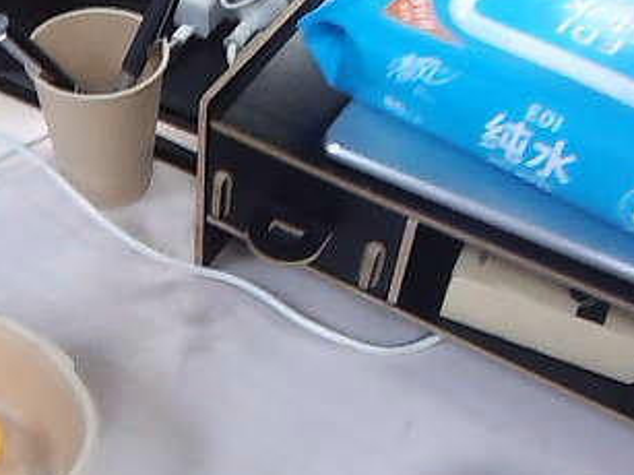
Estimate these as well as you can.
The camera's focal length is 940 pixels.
Prompt: At what distance from the camera does the tan cup at pixel (100,102) appear? (in inches) Just the number.
Response: 18.2

Prompt: Does point (440,277) fall at a range of less than 13 inches from the camera? (yes/no)
Response: No.

Prompt: Let me check the distance from point (440,277) to point (513,118). (in inches) Just the number.
Response: 3.4

Prompt: How far off is point (308,434) from whoever took this picture? (in inches) Just the number.
Response: 17.8

Prompt: If you stretched a string from point (118,453) straight to the tan cup at pixel (100,102), how long would it be? (in inches) Just the number.
Response: 6.8

Prompt: Distance of point (414,87) from the lens? (in inches) Just the number.
Response: 15.9

Prompt: Estimate the distance between the camera and point (496,300). (in inches) Just the number.
Response: 17.0

